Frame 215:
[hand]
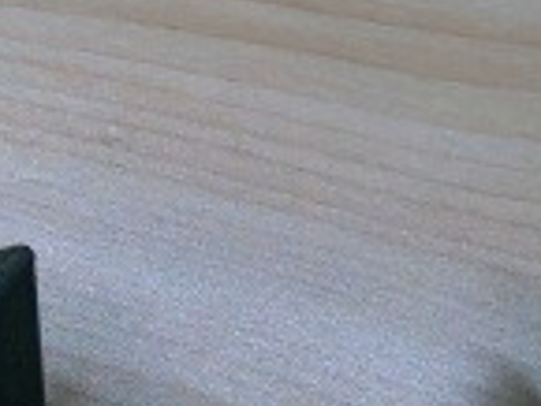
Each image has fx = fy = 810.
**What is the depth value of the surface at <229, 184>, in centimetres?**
12.4 cm

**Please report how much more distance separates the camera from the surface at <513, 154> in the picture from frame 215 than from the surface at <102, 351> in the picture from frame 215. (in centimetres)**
2.1 cm

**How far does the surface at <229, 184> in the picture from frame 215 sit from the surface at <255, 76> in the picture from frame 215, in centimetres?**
2.2 cm

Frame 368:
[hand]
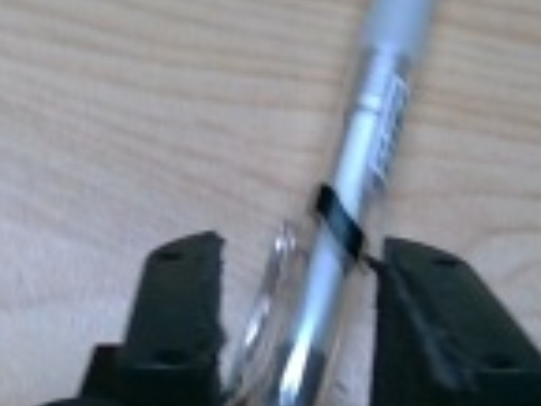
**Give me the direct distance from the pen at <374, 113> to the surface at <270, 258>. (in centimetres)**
3.6 cm

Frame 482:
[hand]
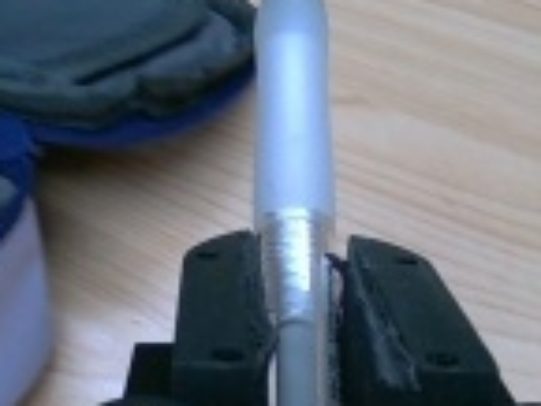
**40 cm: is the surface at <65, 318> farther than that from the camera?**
no

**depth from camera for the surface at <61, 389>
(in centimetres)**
18.0 cm

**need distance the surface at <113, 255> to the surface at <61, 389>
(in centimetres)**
3.9 cm

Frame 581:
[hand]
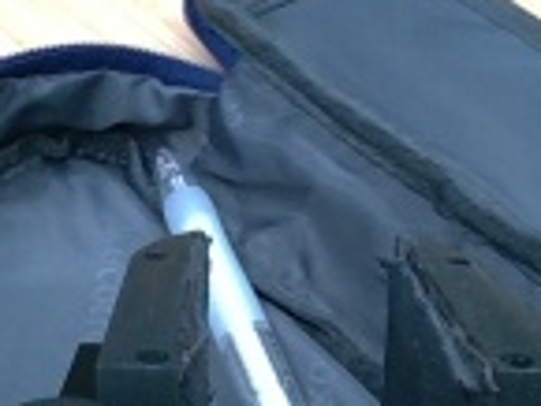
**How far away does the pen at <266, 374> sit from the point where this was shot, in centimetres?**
16.8 cm

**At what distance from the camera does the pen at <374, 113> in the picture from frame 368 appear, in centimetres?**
14.8 cm

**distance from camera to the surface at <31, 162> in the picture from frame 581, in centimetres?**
20.6 cm

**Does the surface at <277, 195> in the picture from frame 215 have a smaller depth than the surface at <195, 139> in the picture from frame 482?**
yes

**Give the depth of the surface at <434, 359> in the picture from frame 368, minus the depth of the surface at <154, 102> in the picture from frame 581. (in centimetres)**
-12.4 cm

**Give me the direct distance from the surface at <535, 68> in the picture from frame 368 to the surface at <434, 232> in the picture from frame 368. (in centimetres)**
4.5 cm

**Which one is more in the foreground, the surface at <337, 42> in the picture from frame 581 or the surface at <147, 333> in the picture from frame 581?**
the surface at <147, 333> in the picture from frame 581

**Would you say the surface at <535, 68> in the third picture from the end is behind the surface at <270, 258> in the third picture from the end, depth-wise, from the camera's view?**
yes

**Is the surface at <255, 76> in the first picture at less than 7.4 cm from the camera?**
no

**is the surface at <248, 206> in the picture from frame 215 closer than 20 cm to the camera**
yes

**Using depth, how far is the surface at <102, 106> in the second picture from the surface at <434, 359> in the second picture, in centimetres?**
9.1 cm

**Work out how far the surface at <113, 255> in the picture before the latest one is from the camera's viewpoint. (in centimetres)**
20.4 cm

